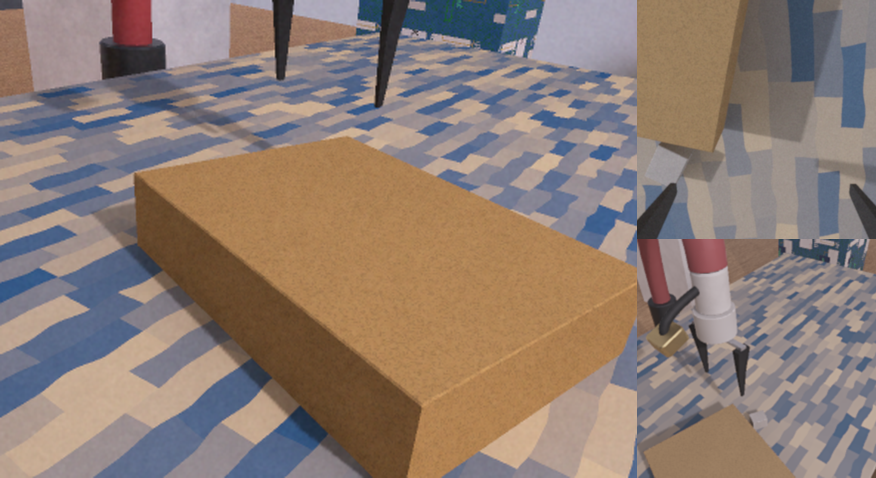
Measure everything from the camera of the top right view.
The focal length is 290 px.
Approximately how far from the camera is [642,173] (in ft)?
0.785

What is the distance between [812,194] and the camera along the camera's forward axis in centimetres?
24.0

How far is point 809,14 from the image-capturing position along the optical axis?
0.202 m

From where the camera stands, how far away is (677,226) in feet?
0.829

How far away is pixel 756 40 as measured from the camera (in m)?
0.208

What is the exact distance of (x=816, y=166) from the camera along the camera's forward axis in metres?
0.233

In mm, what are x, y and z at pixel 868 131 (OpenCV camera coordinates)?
(88, 10, 224)

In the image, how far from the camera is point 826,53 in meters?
0.209

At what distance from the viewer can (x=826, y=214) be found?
0.245 m

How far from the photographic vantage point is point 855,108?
21.9 cm
